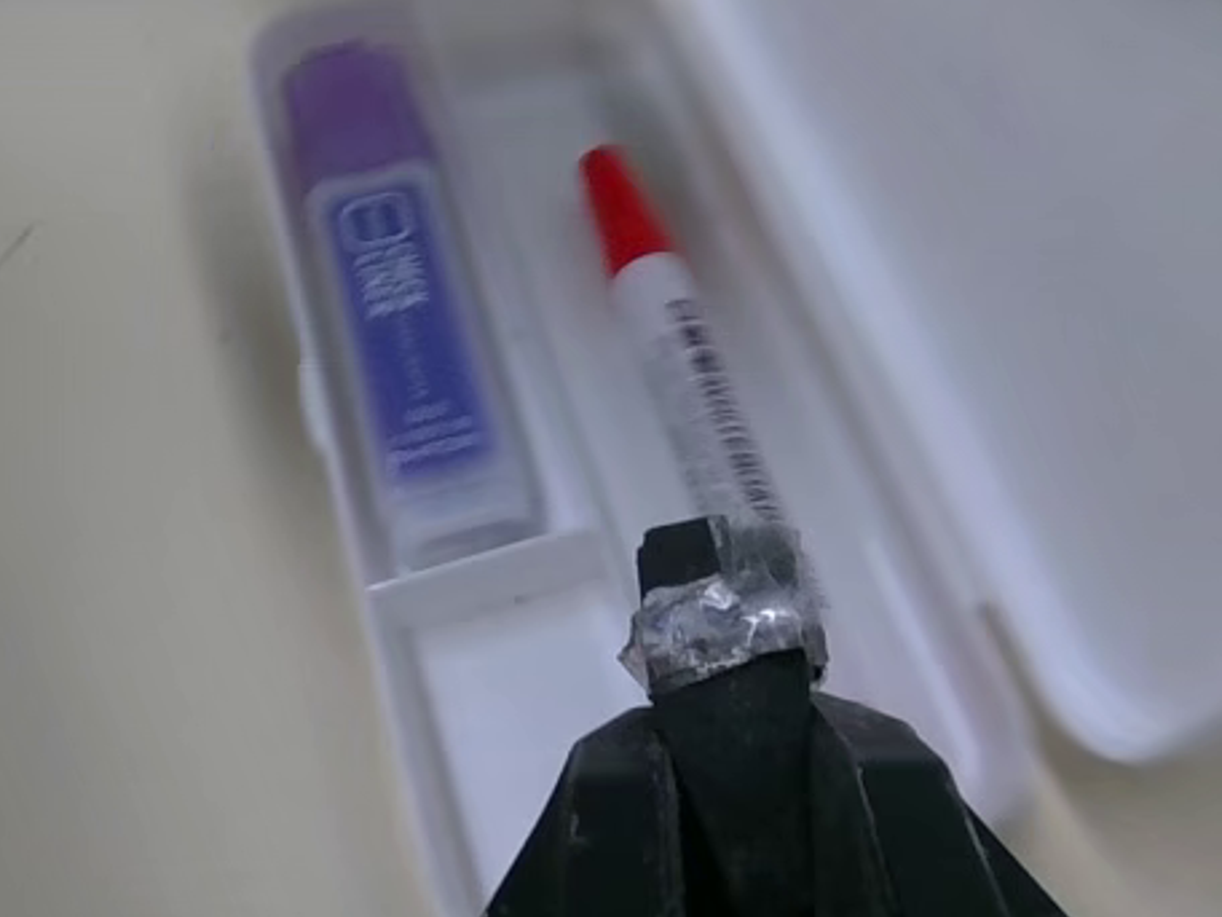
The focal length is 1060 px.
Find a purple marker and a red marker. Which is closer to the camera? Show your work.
Purple marker: at (448, 473), depth ≈ 17.3 cm
Red marker: at (657, 301), depth ≈ 19.5 cm
Depths: 17.3 < 19.5
Closer to the camera: purple marker
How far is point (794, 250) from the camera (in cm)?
20.3
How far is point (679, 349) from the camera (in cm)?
19.3
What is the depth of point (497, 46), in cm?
23.9
